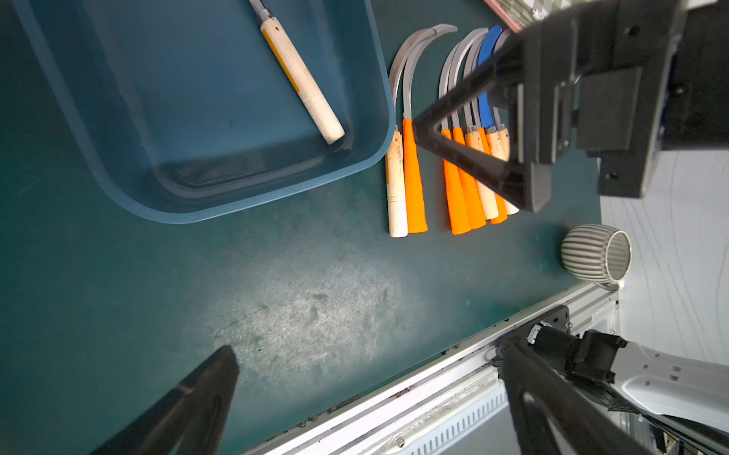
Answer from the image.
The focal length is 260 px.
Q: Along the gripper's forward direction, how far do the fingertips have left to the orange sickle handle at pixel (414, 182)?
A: Around 26.5 centimeters.
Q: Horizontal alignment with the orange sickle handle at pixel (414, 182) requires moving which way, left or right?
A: Right.
